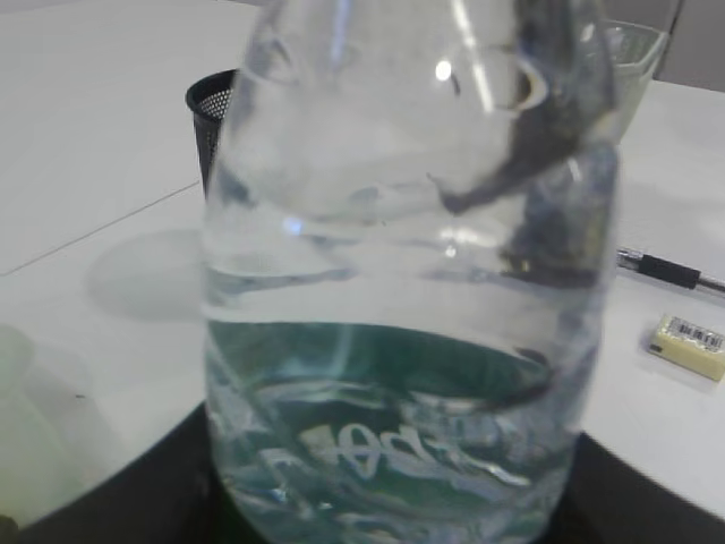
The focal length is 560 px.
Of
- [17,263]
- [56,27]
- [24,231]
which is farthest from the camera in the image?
[56,27]

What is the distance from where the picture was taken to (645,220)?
0.374 m

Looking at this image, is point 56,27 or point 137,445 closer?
point 137,445

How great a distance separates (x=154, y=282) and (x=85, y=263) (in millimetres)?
45

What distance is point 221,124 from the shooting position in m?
0.231

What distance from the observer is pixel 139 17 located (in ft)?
2.670

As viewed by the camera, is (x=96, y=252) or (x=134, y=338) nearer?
(x=134, y=338)

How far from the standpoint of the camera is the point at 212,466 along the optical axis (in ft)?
0.264

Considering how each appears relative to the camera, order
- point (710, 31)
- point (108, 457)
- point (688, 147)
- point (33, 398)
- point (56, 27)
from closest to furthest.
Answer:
point (108, 457) < point (33, 398) < point (688, 147) < point (56, 27) < point (710, 31)

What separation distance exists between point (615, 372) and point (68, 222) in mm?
317

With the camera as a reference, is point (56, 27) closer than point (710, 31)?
Yes

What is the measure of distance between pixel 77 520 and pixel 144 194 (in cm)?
34.0

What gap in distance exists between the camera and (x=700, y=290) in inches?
12.24

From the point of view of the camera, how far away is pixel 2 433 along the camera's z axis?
0.558 ft

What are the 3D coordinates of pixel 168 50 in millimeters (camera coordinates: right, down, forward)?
(-235, -245, 676)

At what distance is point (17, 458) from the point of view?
0.169 m

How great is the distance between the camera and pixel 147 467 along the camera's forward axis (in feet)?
0.257

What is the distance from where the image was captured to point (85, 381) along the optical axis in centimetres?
23.8

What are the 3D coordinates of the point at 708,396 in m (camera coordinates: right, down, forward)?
(0.151, 0.062, 0.246)

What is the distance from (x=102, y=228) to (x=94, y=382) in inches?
5.13

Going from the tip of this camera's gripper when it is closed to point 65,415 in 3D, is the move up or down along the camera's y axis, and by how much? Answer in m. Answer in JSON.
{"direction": "down", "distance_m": 0.032}

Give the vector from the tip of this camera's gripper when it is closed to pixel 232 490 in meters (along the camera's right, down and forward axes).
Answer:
(-0.024, 0.007, -0.029)

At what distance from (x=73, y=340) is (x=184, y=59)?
0.475m

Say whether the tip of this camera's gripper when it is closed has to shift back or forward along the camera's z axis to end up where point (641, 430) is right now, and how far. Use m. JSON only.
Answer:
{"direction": "forward", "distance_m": 0.108}

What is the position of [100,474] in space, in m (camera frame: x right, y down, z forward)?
(-0.095, 0.079, 0.202)

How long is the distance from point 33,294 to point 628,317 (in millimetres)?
304

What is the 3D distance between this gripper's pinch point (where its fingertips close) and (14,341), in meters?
0.137
